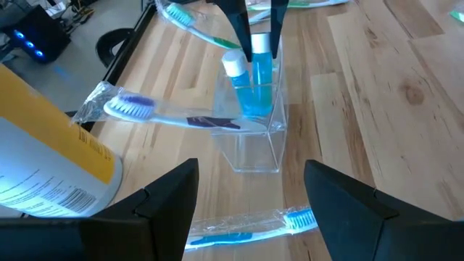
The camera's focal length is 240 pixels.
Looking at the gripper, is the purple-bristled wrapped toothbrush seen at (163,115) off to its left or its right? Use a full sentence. Relative to the gripper, the purple-bristled wrapped toothbrush seen at (163,115) is on the left.
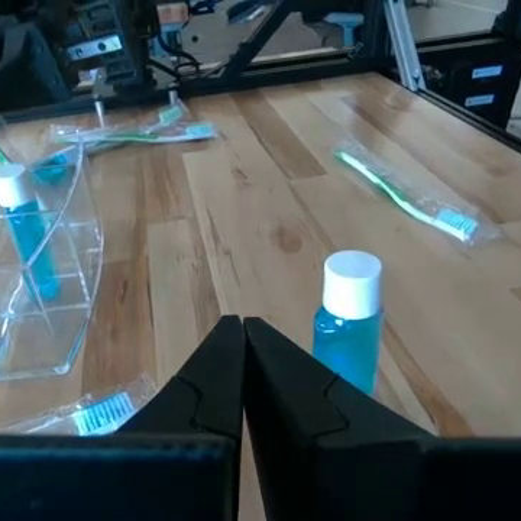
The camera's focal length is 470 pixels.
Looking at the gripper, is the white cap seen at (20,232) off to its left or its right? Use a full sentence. Relative to the gripper, the white cap seen at (20,232) is on the left.
